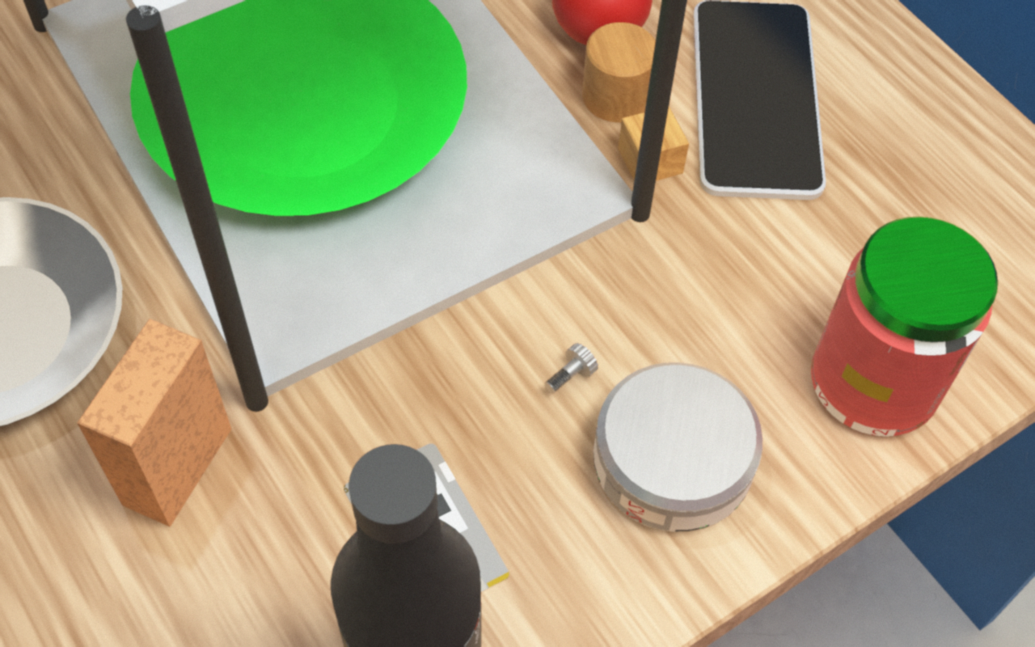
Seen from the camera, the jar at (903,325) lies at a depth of 65.5 cm.
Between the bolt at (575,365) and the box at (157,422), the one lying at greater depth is the bolt.
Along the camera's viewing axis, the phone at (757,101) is 85.5 cm out.
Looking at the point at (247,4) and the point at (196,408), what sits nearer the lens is the point at (196,408).
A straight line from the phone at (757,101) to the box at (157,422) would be 42.1 cm long.
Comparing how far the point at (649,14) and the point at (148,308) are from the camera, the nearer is the point at (148,308).
